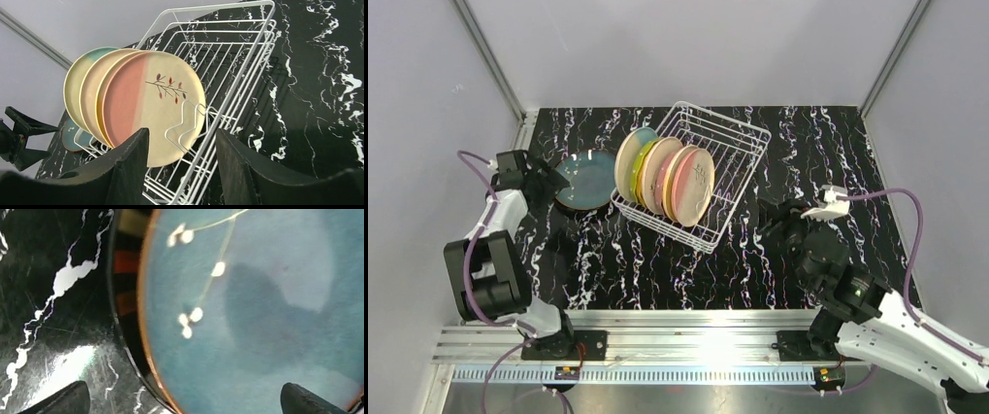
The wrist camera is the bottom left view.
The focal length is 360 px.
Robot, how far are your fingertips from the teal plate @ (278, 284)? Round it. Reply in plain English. My estimate: 12 cm.
